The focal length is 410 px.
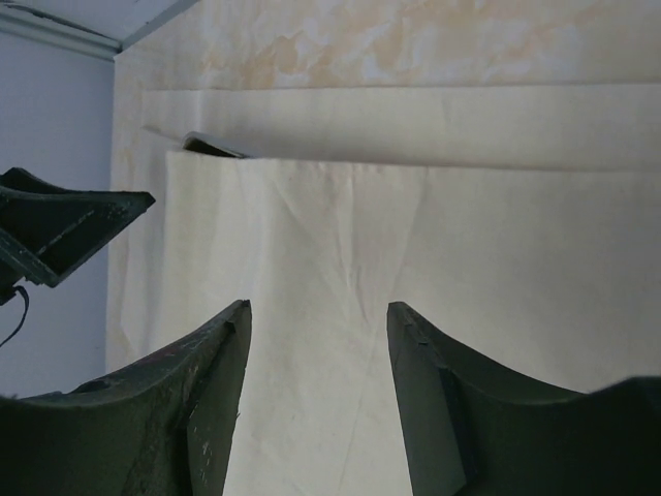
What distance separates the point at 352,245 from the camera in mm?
244

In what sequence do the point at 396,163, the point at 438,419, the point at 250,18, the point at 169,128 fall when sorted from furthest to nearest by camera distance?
the point at 169,128 → the point at 250,18 → the point at 396,163 → the point at 438,419

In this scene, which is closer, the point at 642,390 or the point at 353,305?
the point at 642,390

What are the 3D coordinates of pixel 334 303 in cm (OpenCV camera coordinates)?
(0.2, 3.3, 25.6)

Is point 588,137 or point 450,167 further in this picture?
point 450,167

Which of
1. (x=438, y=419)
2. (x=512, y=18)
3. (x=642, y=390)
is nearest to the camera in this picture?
(x=642, y=390)

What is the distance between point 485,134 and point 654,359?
0.108 meters

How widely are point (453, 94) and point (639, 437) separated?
0.603 feet

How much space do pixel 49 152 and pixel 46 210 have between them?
0.437 metres

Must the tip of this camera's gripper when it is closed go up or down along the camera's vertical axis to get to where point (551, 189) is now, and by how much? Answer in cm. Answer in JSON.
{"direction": "up", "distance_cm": 4.5}

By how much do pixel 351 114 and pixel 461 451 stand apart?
0.208m

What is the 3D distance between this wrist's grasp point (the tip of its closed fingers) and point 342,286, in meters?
0.103

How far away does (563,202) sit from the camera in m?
0.158

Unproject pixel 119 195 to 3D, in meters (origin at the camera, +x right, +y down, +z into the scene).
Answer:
(-0.158, -0.042, 0.302)

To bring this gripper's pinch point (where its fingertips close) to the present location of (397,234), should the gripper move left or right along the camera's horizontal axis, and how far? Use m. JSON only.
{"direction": "right", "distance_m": 0.040}

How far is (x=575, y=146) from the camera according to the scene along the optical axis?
155 millimetres

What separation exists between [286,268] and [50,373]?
2.057 ft

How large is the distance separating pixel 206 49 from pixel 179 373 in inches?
15.21

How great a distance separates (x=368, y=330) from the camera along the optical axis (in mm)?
235

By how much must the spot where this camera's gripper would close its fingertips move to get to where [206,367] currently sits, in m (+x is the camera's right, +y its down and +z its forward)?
(-0.024, 0.006, -0.059)

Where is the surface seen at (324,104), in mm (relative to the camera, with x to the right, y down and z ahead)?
(-4, -94, 259)

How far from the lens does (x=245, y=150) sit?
0.332 meters

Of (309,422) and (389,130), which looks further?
(309,422)

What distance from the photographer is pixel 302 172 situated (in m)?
0.264

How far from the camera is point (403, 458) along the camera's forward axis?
0.712ft

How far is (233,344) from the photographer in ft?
0.387

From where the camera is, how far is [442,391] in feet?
0.263
